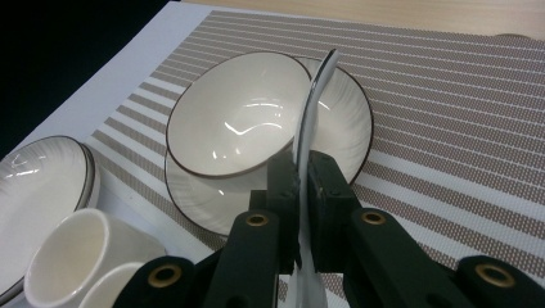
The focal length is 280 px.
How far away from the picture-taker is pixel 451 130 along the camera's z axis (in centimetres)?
21.9

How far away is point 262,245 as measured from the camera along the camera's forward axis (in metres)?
0.064

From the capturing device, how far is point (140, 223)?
263mm

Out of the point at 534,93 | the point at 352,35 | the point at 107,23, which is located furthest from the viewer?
the point at 107,23

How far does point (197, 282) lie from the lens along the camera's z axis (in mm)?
61

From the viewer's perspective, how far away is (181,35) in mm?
436

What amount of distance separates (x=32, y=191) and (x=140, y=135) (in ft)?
0.458

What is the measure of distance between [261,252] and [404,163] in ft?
0.615

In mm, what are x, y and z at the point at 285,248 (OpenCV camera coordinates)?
(4, 28, 82)

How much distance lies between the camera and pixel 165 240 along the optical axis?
244 mm

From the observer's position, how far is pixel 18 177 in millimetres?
326

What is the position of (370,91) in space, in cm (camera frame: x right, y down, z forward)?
(9.3, -5.9, 26.4)

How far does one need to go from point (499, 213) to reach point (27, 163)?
0.460 m

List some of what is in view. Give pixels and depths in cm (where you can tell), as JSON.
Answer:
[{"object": "dark-rimmed plate", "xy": [350, 109], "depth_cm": 23.8}, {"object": "white ceramic spoon", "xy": [312, 96]}, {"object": "white bowl", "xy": [234, 116], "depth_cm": 25.8}]

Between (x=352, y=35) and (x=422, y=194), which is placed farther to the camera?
(x=352, y=35)

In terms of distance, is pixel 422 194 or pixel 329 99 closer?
pixel 422 194

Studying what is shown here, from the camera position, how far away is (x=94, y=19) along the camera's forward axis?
1.534 ft

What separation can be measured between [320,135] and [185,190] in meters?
0.128
